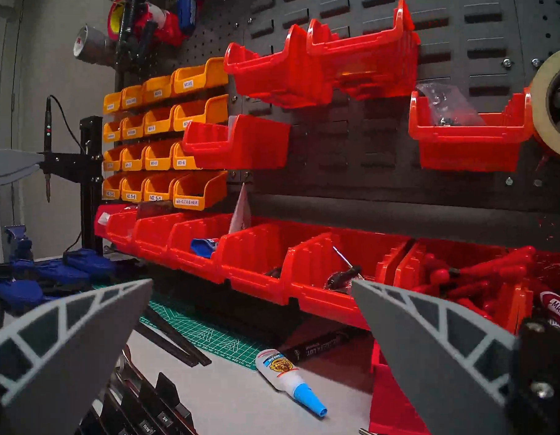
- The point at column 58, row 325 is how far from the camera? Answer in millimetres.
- about 67mm
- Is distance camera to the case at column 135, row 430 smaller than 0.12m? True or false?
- false
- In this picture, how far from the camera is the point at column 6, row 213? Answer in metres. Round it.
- about 1.76m
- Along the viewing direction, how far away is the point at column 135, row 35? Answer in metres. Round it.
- about 0.56m
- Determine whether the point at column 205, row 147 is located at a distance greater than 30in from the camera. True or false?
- false
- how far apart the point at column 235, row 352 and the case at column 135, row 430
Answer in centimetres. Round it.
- about 18cm
